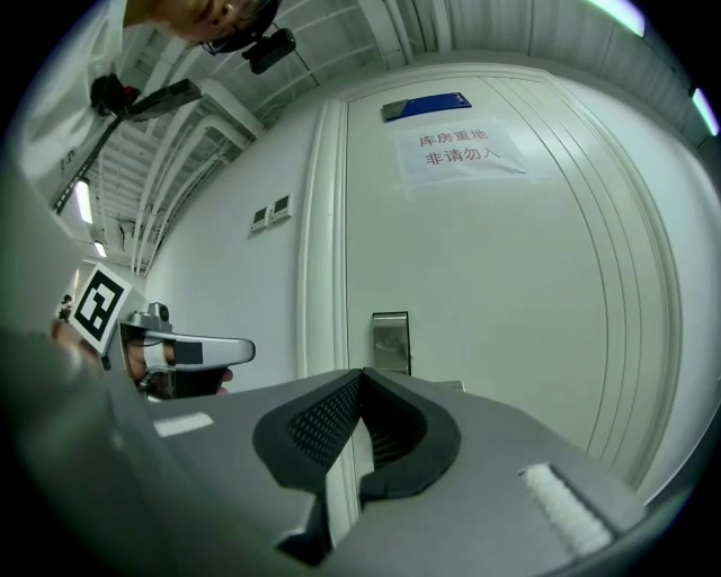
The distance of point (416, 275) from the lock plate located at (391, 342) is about 133 millimetres.
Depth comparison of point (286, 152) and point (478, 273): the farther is point (286, 152).
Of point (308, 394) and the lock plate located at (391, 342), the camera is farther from the lock plate located at (391, 342).
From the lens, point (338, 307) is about 360 millimetres away.
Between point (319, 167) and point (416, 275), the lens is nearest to point (416, 275).
